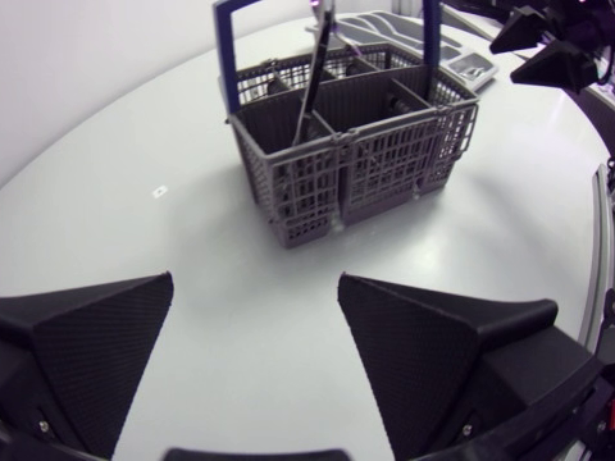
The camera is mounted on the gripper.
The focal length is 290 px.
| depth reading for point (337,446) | 176 millimeters. |
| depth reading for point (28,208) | 318 millimeters. |
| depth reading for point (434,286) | 248 millimeters. |
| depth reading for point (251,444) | 175 millimeters. |
